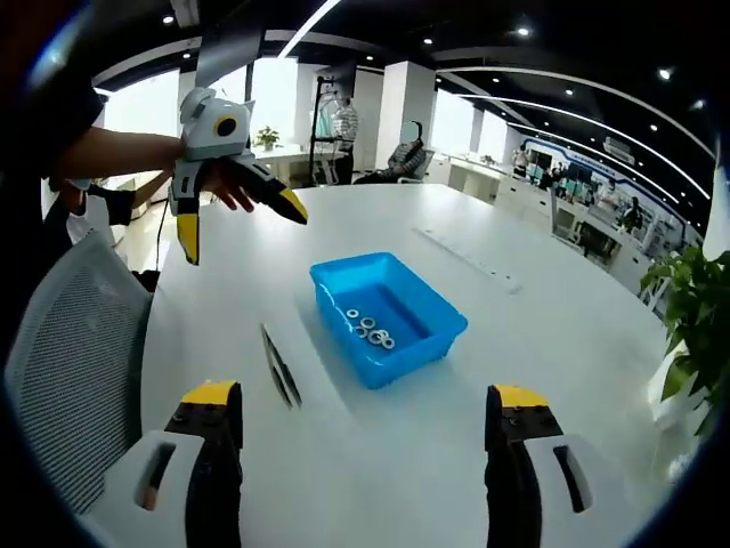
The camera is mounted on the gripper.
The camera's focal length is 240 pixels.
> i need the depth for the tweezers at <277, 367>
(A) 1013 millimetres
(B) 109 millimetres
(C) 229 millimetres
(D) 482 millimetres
C
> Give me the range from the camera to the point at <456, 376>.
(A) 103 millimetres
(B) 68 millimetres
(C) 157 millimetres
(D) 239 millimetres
D
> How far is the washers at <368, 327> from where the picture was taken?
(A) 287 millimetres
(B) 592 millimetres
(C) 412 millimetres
A
